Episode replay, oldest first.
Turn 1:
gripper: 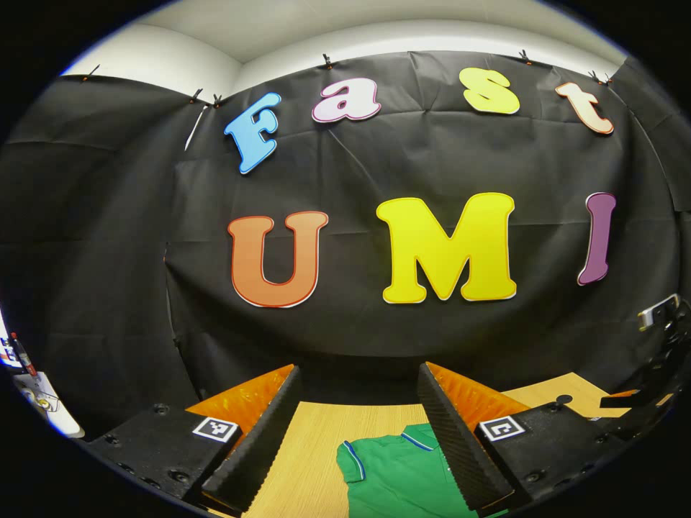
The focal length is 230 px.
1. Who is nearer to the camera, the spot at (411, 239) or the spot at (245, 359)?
the spot at (411, 239)
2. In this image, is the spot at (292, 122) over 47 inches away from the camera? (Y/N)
N
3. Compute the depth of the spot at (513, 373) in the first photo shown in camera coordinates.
approximately 18.2 inches
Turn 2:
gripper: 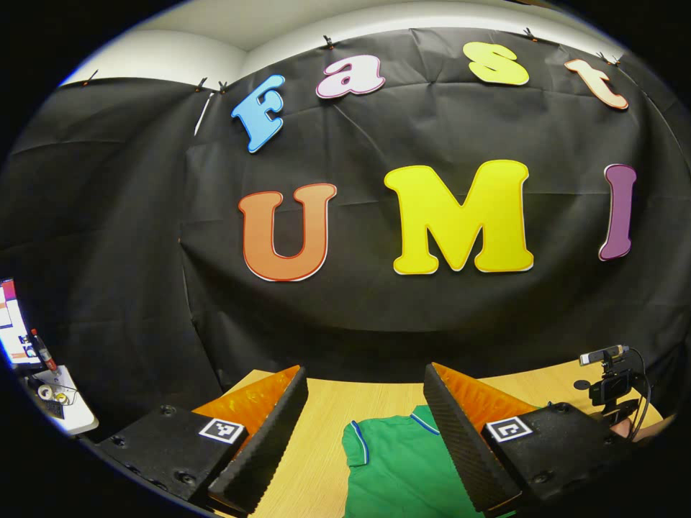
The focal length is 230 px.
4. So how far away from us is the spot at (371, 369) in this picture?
approximately 22.5 inches
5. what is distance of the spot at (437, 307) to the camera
approximately 19.4 inches
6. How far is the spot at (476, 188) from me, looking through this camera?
approximately 16.7 inches
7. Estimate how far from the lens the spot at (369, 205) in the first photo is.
approximately 21.6 inches
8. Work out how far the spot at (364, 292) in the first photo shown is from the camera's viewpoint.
approximately 21.6 inches
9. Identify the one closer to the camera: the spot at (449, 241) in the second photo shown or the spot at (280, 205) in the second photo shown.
the spot at (449, 241) in the second photo shown
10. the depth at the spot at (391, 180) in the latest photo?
approximately 19.6 inches
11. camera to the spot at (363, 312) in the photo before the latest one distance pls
approximately 21.4 inches
